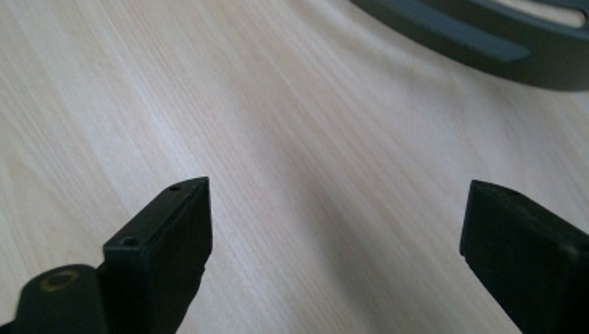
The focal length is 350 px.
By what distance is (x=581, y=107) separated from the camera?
0.14 meters

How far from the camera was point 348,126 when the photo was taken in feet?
0.49

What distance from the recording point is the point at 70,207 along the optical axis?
16.3cm

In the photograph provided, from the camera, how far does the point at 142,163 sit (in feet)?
0.53

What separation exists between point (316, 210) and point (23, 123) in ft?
0.48

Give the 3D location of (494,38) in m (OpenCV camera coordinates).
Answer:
(0.071, -0.045, 0.121)

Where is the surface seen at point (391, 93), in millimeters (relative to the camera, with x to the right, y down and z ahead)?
(42, -32, 147)

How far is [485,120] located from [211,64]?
4.78 inches

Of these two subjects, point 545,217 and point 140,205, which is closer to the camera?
point 545,217

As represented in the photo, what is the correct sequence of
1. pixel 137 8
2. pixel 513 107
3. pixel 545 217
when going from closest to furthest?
pixel 545 217 → pixel 513 107 → pixel 137 8

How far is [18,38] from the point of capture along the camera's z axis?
0.17m

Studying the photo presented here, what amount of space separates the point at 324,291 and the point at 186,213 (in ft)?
0.28

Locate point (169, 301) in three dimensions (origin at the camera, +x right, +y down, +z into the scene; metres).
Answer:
(-0.026, 0.028, 0.073)

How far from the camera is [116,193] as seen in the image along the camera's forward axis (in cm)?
16.1

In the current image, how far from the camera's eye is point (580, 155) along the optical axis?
0.445ft

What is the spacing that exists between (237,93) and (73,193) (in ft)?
0.30

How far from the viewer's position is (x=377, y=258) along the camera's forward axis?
0.14m

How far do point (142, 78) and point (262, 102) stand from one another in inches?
2.32

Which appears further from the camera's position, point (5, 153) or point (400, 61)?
point (5, 153)

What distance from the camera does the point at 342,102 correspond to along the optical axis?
15.0cm

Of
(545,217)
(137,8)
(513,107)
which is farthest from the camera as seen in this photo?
(137,8)

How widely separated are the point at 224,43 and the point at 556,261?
14.6 cm

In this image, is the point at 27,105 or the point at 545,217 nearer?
the point at 545,217
